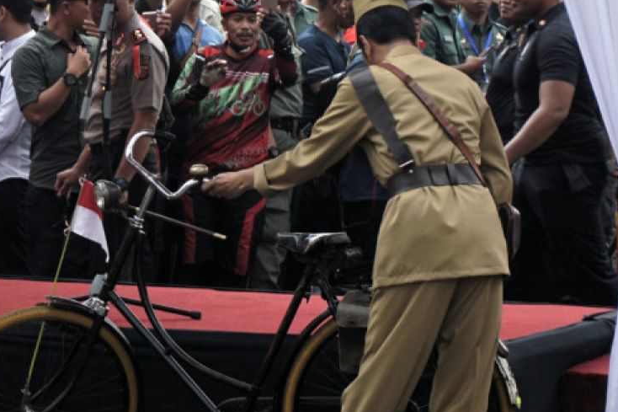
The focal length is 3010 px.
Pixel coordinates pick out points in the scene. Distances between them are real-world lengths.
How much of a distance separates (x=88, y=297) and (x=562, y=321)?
230cm

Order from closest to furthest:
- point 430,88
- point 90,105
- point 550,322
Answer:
point 430,88 → point 550,322 → point 90,105

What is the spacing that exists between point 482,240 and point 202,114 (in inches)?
243

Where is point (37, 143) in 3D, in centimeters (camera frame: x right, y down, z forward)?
(-136, -31, 1510)

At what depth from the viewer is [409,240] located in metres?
9.43

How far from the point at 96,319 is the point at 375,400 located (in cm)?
132

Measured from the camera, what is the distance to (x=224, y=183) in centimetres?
991

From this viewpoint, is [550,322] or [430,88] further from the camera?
[550,322]

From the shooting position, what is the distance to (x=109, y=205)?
10501 mm

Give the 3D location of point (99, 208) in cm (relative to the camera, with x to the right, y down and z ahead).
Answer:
(-77, 1, 1112)

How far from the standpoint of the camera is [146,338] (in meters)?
10.7

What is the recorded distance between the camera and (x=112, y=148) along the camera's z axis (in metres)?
14.6

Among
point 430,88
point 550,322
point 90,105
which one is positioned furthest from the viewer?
point 90,105

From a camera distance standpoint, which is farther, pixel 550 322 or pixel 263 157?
pixel 263 157

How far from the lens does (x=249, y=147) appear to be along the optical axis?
1557cm

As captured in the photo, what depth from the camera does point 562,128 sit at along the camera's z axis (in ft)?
46.6

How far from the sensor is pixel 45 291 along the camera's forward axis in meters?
12.8

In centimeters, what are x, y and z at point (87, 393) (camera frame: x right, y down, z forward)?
(-79, 67, 1082)

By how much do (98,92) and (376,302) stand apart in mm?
5244

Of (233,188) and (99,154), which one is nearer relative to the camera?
(233,188)

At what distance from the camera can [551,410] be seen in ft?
36.0

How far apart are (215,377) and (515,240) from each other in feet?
3.88

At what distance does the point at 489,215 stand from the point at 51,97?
5.51 m
